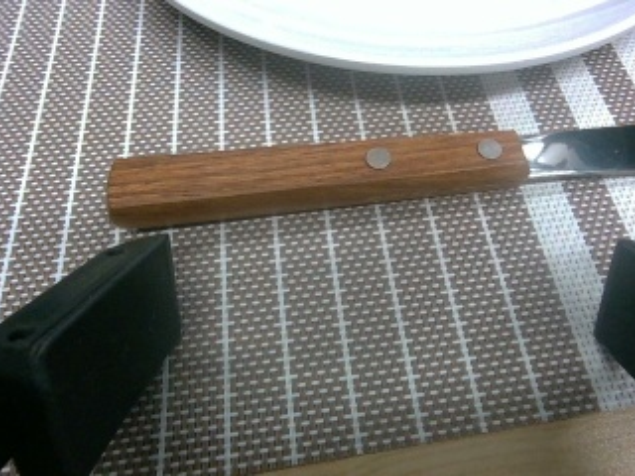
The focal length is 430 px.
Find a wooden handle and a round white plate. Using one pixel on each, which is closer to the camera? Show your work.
Wooden handle: at (169, 191), depth ≈ 9.4 cm
Round white plate: at (413, 36), depth ≈ 12.1 cm
Depths: 9.4 < 12.1
Closer to the camera: wooden handle
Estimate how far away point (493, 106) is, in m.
0.122
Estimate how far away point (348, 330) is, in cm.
9.4
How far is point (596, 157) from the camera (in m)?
0.110
